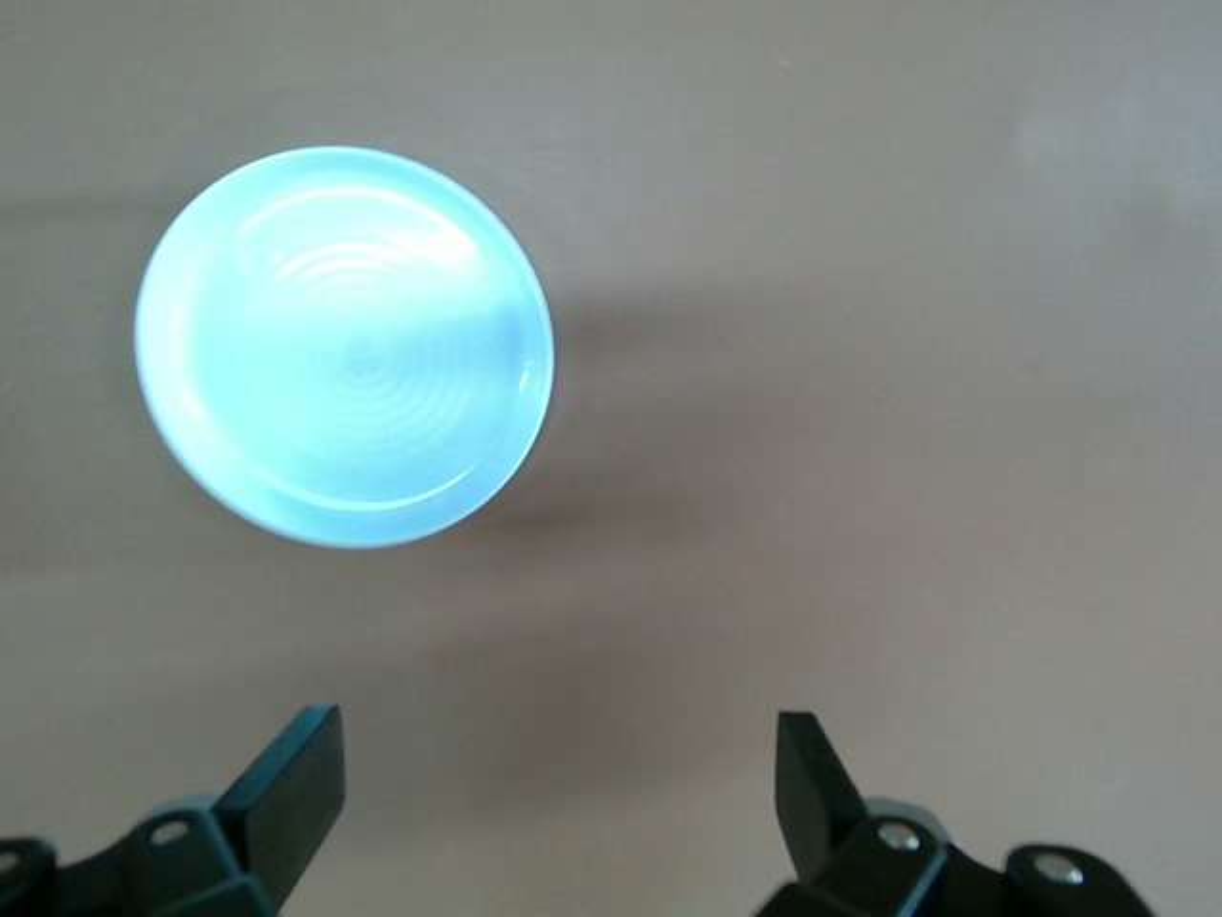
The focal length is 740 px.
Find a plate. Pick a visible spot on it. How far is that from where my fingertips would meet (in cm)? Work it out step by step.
Where the fingertips would meet: at (567, 730), depth ≈ 16.4 cm
Plate: at (346, 358), depth ≈ 36.2 cm
Ahead = object depth - fingertip depth = 36.2 - 16.4 = 19.8 cm
Right of the fingertips ≈ -12.1 cm
Down from the fingertips ≈ -11.0 cm
Distance = sqrt(ahead^2 + right^2 + down^2) = sqrt(19.8^2 + (-12.1)^2 + (-11.0)^2) = 25.7 cm
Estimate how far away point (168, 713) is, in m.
0.394
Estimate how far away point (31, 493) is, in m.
0.356
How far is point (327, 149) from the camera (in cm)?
33.3
